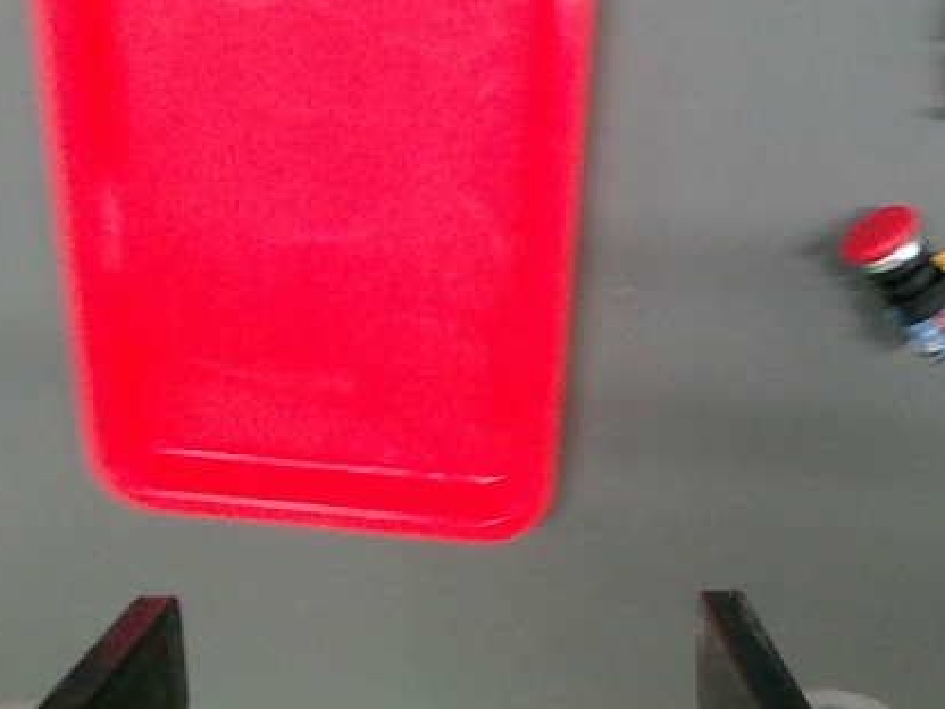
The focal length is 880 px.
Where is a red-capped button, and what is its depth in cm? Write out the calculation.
Pixel: (889, 228)
Endpoints: (840, 253), (919, 214)
Span in pixels = sqrt((919 - 840)^2 + (253 - 214)^2) = 88 px
Physical span ≈ 4.1 cm
Distance = focal length * physical span / span in pixels = 880 * 4.1 / 88 = 41.0 cm
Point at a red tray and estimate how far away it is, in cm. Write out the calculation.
Pixel: (314, 98)
Endpoints: (54, 202), (574, 226)
Span in pixels = sqrt((574 - 54)^2 + (226 - 202)^2) = 521 px
Physical span ≈ 27.2 cm
Distance = focal length * physical span / span in pixels = 880 * 27.2 / 521 = 45.9 cm
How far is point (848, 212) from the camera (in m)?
0.45
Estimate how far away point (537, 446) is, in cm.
49.3
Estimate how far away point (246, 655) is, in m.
0.58
